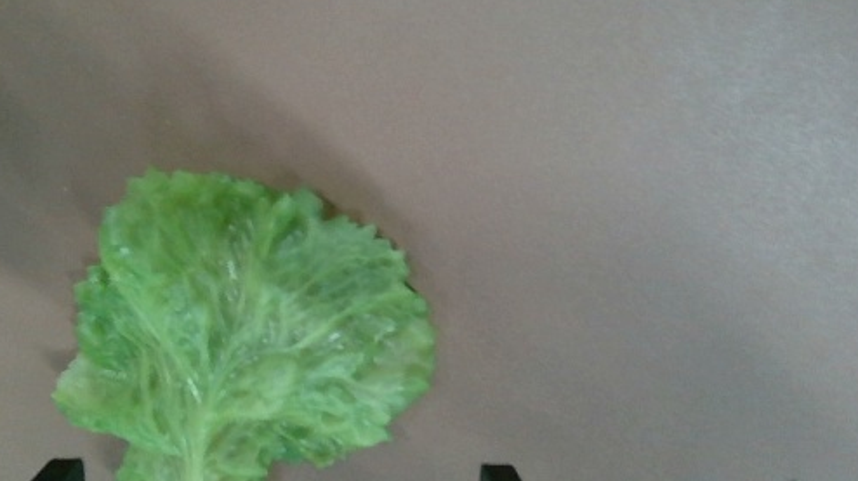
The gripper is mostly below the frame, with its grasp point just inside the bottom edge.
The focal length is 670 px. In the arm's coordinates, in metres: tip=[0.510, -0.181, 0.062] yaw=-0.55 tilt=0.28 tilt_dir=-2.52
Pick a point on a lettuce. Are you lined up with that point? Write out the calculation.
Lettuce: pixel (256, 330)
Going straight down, the gripper lands at: (312, 372)
Error right in the picture ≈ -0.017 m
Error up in the picture ≈ 0.014 m
Picture right, in the arm's axes = (cos(yaw), sin(yaw)) = (cos(-0.55), sin(-0.55)) = (0.853, -0.523)
Picture up, in the arm's axes = (-sin(yaw), cos(yaw)) = (0.523, 0.853)
Move = error right × picture right + error up × picture up = -0.017 × (0.853, -0.523) + 0.014 × (0.523, 0.853) = (-0.007, 0.021) m
Goal = tip + move = (0.510, -0.181) + (-0.007, 0.021) = (0.503, -0.160) m
Length of the move = √((-0.007)² + 0.021²) = 0.022 m
Lined up (within 0.02 m)? 0.022 ≥ 0.02, so no
